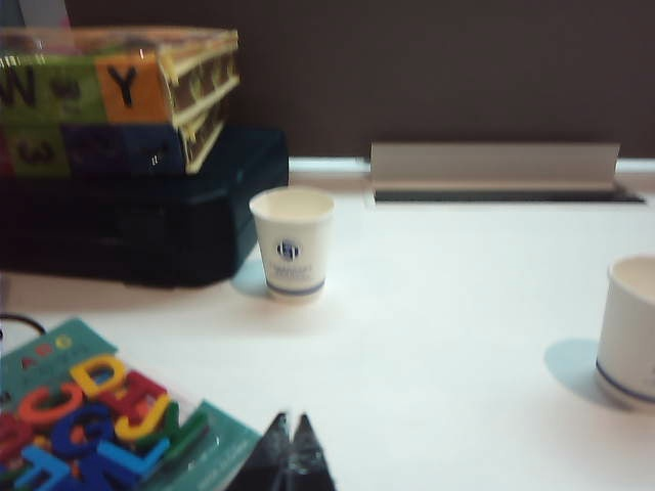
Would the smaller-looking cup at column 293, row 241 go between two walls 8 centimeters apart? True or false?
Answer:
True
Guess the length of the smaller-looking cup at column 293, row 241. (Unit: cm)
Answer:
9.6 centimeters.
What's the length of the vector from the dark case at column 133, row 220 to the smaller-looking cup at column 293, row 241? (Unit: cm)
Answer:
Approximately 14.6 centimeters.
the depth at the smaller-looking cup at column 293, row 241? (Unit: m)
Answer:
About 0.375 meters from the camera.
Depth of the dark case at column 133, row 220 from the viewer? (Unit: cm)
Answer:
Approximately 40.5 centimeters.
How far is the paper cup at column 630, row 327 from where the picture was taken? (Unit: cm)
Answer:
29.0 centimeters, roughly.
